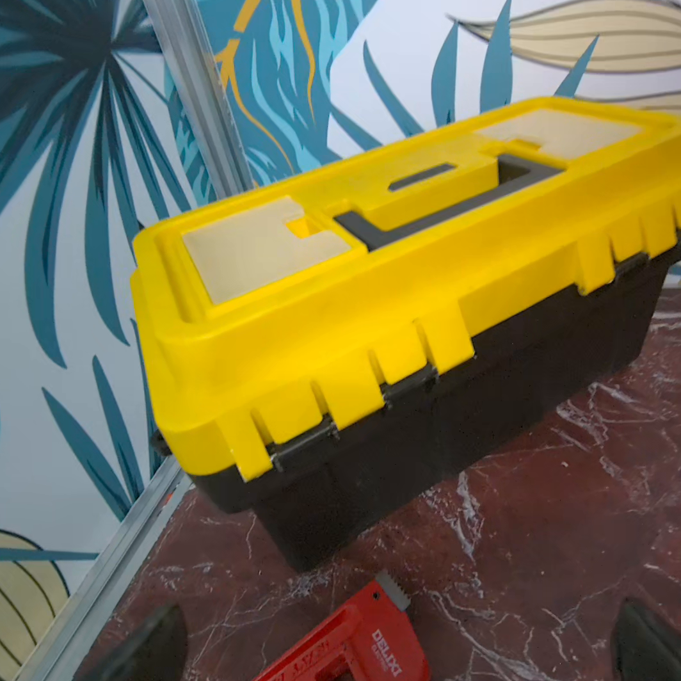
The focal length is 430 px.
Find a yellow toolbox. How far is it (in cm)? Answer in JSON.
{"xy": [376, 309], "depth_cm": 19.6}
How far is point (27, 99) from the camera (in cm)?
30.2
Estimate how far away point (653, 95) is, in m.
0.390
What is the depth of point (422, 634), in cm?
24.9
